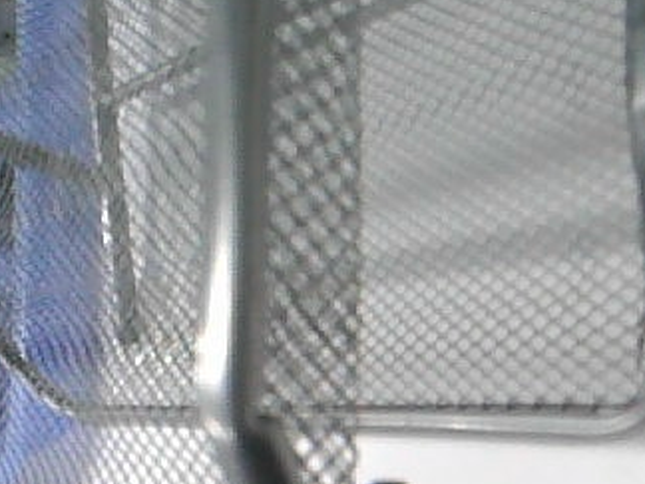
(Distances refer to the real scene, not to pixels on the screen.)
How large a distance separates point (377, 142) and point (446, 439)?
0.081 meters

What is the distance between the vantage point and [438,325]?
0.245 m

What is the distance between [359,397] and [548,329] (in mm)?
65

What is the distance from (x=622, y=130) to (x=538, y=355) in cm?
5.3

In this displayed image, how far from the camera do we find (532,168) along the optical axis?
0.732 feet

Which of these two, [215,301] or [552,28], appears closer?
[215,301]

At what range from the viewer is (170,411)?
28.3 centimetres

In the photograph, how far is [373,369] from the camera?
0.261 m

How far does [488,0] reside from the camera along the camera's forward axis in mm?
234

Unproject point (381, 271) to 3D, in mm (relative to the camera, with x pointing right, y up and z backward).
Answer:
(16, -8, -260)

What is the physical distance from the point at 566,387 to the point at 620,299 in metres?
0.024

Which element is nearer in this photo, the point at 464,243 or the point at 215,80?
the point at 215,80

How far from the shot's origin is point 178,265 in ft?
0.852

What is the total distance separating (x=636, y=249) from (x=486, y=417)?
5.7cm

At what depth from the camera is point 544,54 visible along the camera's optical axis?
0.220 meters

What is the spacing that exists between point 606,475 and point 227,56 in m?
0.172

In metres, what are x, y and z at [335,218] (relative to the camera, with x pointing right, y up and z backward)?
(0.001, 0.002, -0.073)

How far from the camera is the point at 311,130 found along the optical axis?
6.9 centimetres

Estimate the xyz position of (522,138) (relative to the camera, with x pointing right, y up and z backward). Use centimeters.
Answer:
(4.6, 2.3, -22.5)

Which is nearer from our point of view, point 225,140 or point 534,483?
point 225,140

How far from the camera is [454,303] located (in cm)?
24.1
